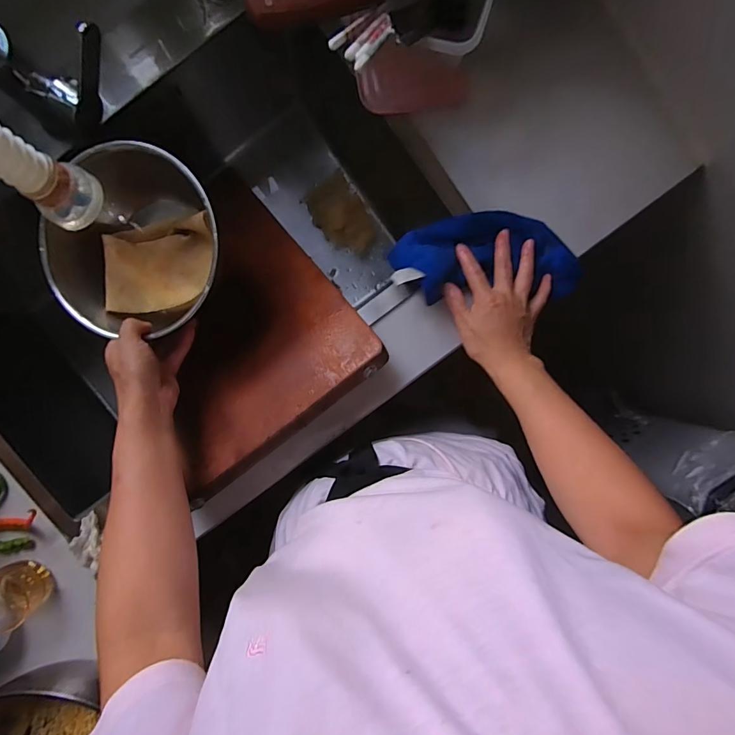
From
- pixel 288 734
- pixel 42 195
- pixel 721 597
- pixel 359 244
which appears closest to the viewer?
pixel 288 734

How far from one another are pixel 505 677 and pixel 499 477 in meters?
0.288

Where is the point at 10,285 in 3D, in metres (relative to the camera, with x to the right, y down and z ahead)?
(-0.567, -0.130, 0.633)

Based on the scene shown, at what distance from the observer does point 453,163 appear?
0.525 metres

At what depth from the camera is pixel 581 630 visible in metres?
0.185

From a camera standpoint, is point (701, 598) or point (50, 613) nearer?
point (701, 598)

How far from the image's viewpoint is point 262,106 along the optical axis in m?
0.696

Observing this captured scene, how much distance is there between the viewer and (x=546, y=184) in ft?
1.748

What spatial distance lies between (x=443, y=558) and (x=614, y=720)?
0.106 meters

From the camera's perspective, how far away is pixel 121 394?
38.0 centimetres

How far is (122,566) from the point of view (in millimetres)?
320

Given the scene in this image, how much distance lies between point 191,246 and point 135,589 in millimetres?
357

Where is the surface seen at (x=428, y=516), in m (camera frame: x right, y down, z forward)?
(0.041, 0.102, 0.283)

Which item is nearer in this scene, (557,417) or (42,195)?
(42,195)

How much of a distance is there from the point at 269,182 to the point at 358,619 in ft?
2.175

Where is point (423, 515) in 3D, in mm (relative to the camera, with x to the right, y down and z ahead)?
(38, 103, 286)

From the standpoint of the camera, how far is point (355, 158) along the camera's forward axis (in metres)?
0.650

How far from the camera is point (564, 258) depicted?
52.4 centimetres

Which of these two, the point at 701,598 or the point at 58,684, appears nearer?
the point at 701,598

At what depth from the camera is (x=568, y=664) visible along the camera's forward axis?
0.170 meters

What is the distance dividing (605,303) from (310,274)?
581 mm

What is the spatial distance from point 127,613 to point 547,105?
68.8cm

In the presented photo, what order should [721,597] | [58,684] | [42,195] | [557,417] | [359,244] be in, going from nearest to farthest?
1. [721,597]
2. [42,195]
3. [557,417]
4. [58,684]
5. [359,244]
